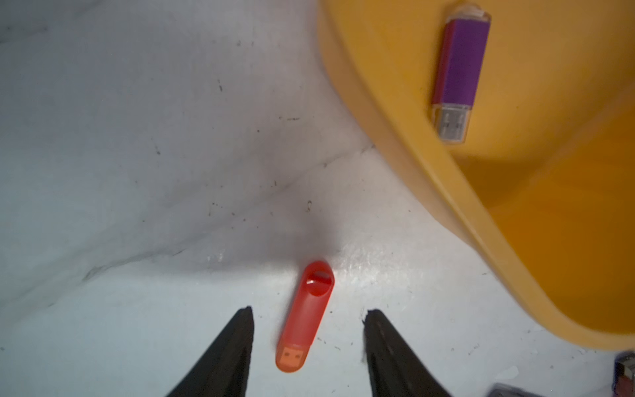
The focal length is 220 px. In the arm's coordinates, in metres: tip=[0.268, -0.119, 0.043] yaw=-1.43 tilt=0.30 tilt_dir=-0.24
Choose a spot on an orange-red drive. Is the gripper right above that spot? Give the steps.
Orange-red drive: pixel (312, 295)
Where the gripper would land: (309, 292)
Offset right in the image ≈ 0.002 m
Offset up in the image ≈ -0.002 m
Image right, in the arm's axes = (cos(yaw), sin(yaw)) = (cos(-1.43), sin(-1.43)) = (0.140, -0.990)
Image up, in the arm's axes = (-sin(yaw), cos(yaw)) = (0.990, 0.140)
Move = offset right * image right + offset up * image up = 0.002 * (0.140, -0.990) + (-0.002) * (0.990, 0.140) = (-0.002, -0.002) m
New position = tip + move = (0.268, -0.119) + (-0.002, -0.002) = (0.266, -0.121) m
Length of the move = sqrt((-0.002)^2 + (-0.002)^2) = 0.003 m
Lined up (within 0.02 m)? 0.003 < 0.02, so yes
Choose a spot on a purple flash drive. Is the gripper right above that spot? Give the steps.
Purple flash drive: pixel (468, 21)
Where the gripper would land: (309, 292)
Offset right in the image ≈ 0.066 m
Offset up in the image ≈ 0.115 m
Image right, in the arm's axes = (cos(yaw), sin(yaw)) = (cos(-1.43), sin(-1.43)) = (0.140, -0.990)
Image up, in the arm's axes = (-sin(yaw), cos(yaw)) = (0.990, 0.140)
Move = offset right * image right + offset up * image up = 0.066 * (0.140, -0.990) + 0.115 * (0.990, 0.140) = (0.123, -0.049) m
New position = tip + move = (0.268, -0.119) + (0.123, -0.049) = (0.391, -0.168) m
Length of the move = sqrt(0.123^2 + (-0.049)^2) = 0.132 m
Lined up (within 0.02 m)? 0.132 >= 0.02, so no
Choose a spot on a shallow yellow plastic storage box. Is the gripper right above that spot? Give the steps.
Shallow yellow plastic storage box: pixel (530, 191)
Where the gripper would land: (309, 292)
Offset right in the image ≈ 0.116 m
Offset up in the image ≈ 0.046 m
Image right, in the arm's axes = (cos(yaw), sin(yaw)) = (cos(-1.43), sin(-1.43)) = (0.140, -0.990)
Image up, in the arm's axes = (-sin(yaw), cos(yaw)) = (0.990, 0.140)
Move = offset right * image right + offset up * image up = 0.116 * (0.140, -0.990) + 0.046 * (0.990, 0.140) = (0.062, -0.108) m
New position = tip + move = (0.268, -0.119) + (0.062, -0.108) = (0.330, -0.227) m
Length of the move = sqrt(0.062^2 + (-0.108)^2) = 0.125 m
Lined up (within 0.02 m)? 0.125 >= 0.02, so no
